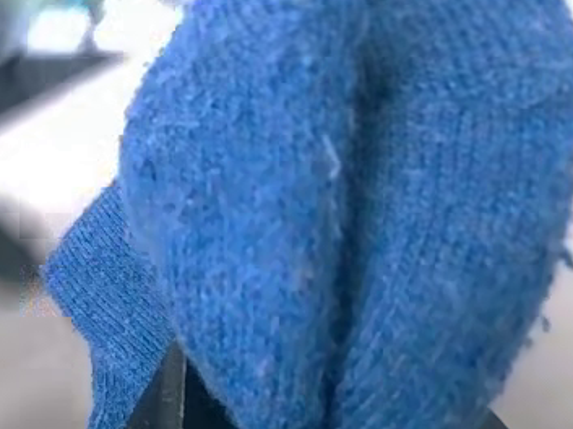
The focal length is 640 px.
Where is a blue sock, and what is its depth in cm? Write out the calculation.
Location: (369, 117)
Edges: (118, 182), (502, 379)
Size in the image = √((502 - 118)² + (379 - 182)²) = 432 px
Physical size ≈ 4.4 cm
Depth = focal length × physical size / size in the image = 640 × 4.4 / 432 = 6.5 cm
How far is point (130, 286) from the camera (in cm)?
10.6
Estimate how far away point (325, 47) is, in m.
0.060
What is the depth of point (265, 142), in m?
0.061
